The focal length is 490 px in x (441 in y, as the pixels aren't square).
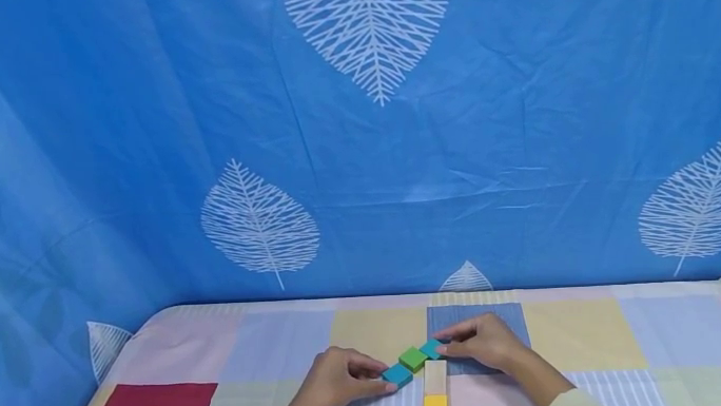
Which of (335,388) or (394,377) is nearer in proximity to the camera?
(335,388)

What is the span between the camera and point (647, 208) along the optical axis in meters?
0.658

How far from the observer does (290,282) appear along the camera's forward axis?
804 millimetres

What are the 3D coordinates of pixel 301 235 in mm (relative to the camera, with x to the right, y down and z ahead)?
(-86, 54, 733)

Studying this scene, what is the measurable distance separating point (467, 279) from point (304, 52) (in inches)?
17.57

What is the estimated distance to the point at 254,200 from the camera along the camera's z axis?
0.696 meters

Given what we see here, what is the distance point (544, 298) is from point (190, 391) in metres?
0.531

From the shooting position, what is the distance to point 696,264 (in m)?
0.712

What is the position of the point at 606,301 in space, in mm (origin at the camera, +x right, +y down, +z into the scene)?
(372, 165, 703)

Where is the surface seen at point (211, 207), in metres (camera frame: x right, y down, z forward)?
(-0.202, 0.010, 0.705)

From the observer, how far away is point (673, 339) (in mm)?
622

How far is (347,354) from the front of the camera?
615 millimetres

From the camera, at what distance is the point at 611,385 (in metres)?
0.575

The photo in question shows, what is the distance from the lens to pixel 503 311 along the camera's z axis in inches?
28.26

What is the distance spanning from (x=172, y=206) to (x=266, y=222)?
0.414ft

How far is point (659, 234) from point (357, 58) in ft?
1.654

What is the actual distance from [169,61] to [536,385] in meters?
0.563

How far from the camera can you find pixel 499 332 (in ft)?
1.958

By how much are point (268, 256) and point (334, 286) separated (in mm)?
120
